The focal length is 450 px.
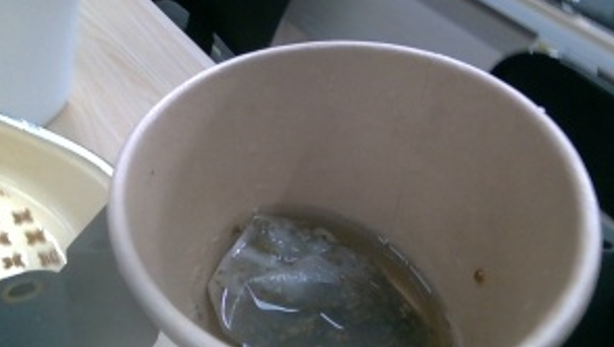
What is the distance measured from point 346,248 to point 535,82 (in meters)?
0.767

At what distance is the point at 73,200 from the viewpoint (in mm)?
172

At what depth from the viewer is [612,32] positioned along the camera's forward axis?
1.252 m

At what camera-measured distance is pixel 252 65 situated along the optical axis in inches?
3.51

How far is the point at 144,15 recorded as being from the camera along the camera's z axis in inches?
21.65

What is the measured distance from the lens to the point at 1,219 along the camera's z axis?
0.165m

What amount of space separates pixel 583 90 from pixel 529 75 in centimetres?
8.5

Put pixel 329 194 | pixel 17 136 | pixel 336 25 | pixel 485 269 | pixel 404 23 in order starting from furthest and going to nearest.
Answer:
pixel 336 25
pixel 404 23
pixel 17 136
pixel 329 194
pixel 485 269

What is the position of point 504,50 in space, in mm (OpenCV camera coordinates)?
(578, -361, 1343)

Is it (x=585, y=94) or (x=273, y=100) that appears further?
(x=585, y=94)

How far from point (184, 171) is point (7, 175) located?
5.01 inches

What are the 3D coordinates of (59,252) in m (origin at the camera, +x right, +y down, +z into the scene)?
(-0.092, 0.029, 0.163)

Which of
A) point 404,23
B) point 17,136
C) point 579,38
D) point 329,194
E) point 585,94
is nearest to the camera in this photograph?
point 329,194

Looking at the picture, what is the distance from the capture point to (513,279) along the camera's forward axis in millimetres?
85

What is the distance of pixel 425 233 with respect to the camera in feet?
0.376

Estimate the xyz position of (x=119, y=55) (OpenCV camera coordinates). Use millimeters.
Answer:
(-198, -125, 465)

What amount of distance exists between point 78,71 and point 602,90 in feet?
2.409

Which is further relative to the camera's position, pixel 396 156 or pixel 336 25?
pixel 336 25

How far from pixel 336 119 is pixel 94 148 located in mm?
300

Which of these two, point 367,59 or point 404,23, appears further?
point 404,23

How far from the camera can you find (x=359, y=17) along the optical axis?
5.398 ft

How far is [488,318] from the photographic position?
9.1 centimetres

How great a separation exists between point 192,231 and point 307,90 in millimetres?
39
